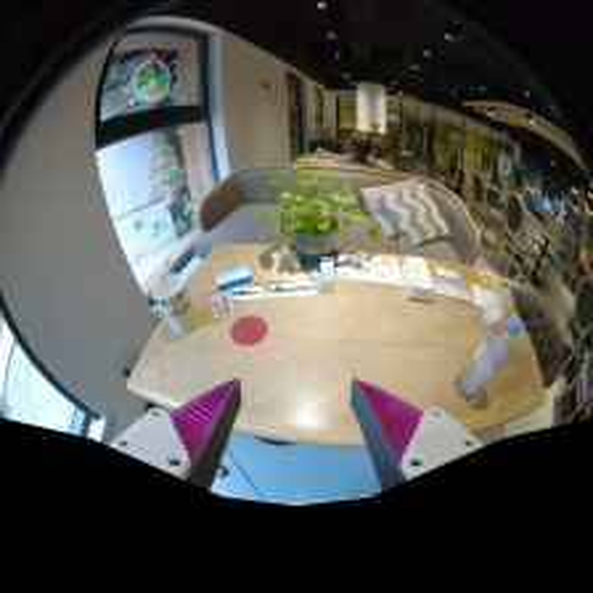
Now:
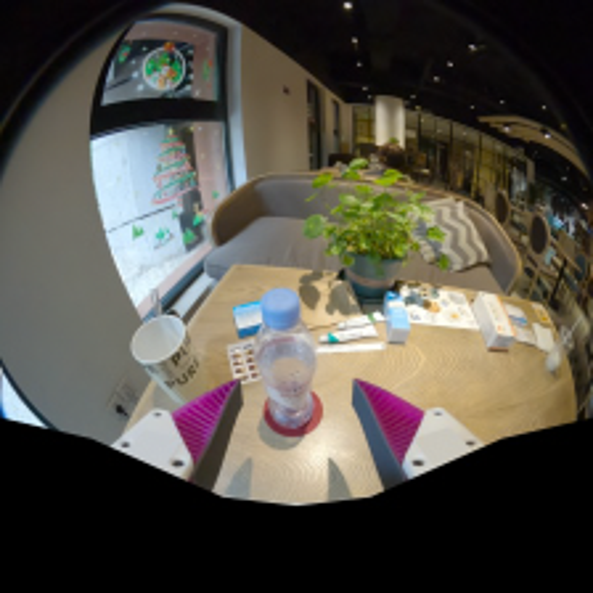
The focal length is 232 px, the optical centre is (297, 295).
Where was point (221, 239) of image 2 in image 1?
[207, 226]
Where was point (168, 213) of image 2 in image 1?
[162, 207]
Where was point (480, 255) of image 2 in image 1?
[440, 230]
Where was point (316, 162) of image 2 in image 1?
[298, 148]
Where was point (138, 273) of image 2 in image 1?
[140, 259]
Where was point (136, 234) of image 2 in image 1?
[137, 226]
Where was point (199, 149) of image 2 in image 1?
[186, 149]
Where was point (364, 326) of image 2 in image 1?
[302, 280]
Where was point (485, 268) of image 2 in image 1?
[447, 242]
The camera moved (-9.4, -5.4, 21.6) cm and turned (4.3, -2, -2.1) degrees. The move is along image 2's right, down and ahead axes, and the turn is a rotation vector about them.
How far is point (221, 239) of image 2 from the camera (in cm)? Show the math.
Match in image 1: (207, 226)
Lens distortion: too large to triangulate
Estimated depth ≈ 119.9 cm
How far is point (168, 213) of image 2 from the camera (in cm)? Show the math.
Match in image 1: (162, 207)
Lens distortion: too large to triangulate
Estimated depth ≈ 103.2 cm
